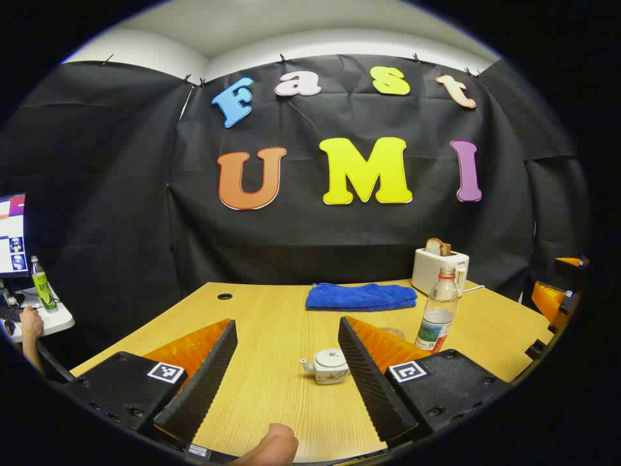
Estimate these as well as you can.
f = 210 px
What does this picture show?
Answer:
A gripper reaches over a wooden table holding a small teapot, a blue towel, a plastic bottle and a toaster, with colourful letters on a black backdrop behind.
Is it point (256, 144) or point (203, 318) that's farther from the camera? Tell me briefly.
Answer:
Point (256, 144) lies farther out.
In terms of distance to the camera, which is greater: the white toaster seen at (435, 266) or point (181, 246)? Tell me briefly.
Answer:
It would be point (181, 246).
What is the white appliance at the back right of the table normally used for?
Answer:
Toasting bread
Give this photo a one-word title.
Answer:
Tabletop
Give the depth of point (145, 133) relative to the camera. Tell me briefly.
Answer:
I'd say 59.4 centimetres.
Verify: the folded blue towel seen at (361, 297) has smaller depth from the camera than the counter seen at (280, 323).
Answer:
No
